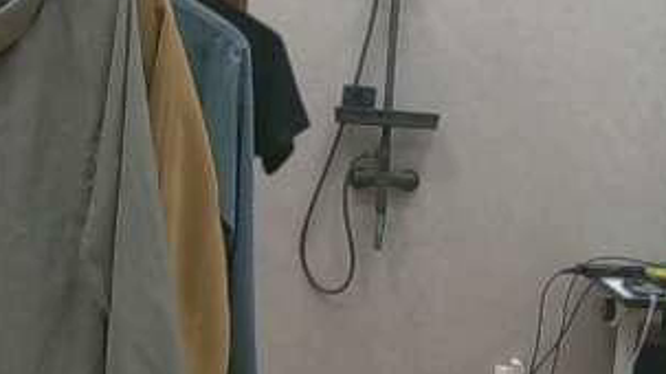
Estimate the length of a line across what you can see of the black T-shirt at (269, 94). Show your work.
Real size ≈ 24.6 cm
Endpoints: (235, 8), (292, 153)
Size in the image = √((292 - 235)² + (153 - 8)²) = 156 px
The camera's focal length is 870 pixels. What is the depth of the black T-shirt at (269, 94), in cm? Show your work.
Distance from the camera = focal length × real size / size in the image = 870 × 24.6 / 156 = 137.2 cm
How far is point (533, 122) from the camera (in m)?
2.426
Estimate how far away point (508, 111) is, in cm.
242.1
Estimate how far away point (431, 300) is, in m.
2.486
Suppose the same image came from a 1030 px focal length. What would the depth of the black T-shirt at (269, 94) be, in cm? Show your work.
Distance from the camera = focal length × real size / size in the image = 1030 × 24.6 / 156 = 162.4 cm
